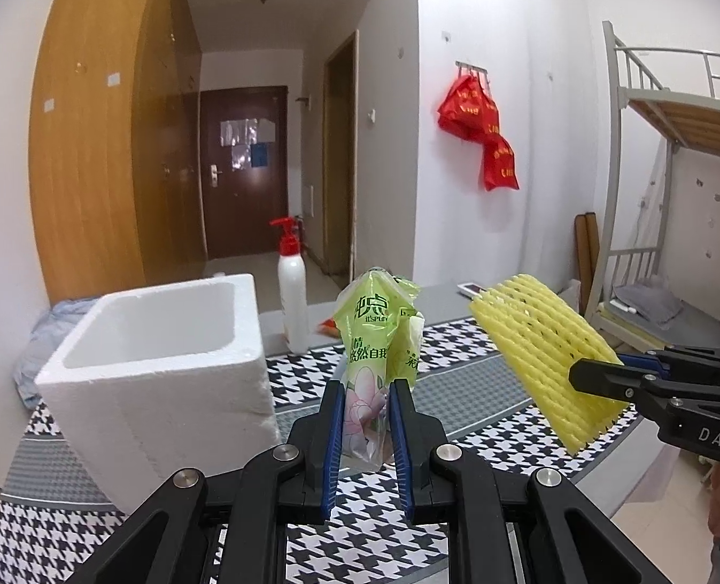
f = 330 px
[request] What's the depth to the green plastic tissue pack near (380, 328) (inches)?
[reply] 4.7 in.
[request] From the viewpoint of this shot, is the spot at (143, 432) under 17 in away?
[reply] Yes.
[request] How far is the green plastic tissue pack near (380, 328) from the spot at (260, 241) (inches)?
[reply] 157.7 in.
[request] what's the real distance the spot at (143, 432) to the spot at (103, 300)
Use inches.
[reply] 7.1 in.
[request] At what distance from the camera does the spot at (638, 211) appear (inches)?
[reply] 63.8 in.
